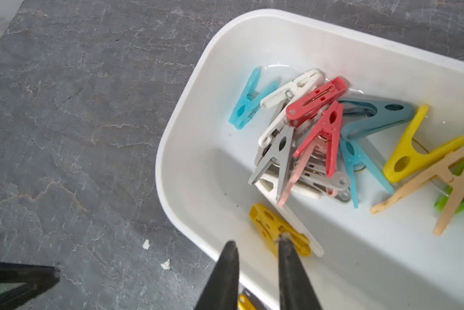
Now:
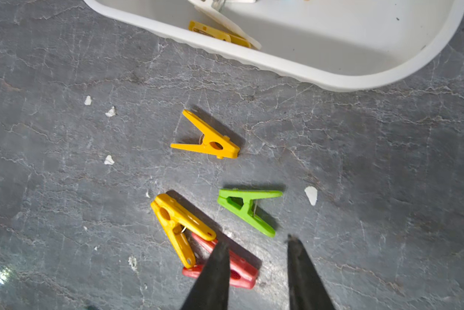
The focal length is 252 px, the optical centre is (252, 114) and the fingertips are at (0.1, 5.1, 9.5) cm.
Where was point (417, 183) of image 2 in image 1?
out of view
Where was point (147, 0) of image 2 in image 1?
[213, 168]
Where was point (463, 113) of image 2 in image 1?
out of view
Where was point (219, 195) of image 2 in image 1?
out of view
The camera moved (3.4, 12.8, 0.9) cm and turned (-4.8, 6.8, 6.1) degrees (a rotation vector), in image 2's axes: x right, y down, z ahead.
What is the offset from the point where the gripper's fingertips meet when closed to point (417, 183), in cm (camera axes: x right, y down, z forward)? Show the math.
In image 1: out of view, so can't triangulate
Depth ≈ 16.6 cm
Right of the camera ≈ 10.9 cm
Down from the camera ≈ 4.3 cm
Offset = (right, down, depth) − fingertips = (10.9, 4.3, 16.6) − (0.1, 5.1, 9.5) = (10.8, -0.8, 7.1) cm
Between the fingers? no
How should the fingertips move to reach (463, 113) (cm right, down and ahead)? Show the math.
In image 1: out of view, so can't triangulate
Depth ≈ 16.5 cm
Right of the camera = (x − centre x) × depth / focal length = (463 − 252) × 16.5 / 252 = 13.8 cm
Down from the camera = (y − centre y) × depth / focal length = (113 − 114) × 16.5 / 252 = -0.1 cm
Offset = (right, down, depth) − fingertips = (13.8, -0.1, 16.5) − (0.1, 5.1, 9.5) = (13.7, -5.2, 7.0) cm
Between the fingers? no
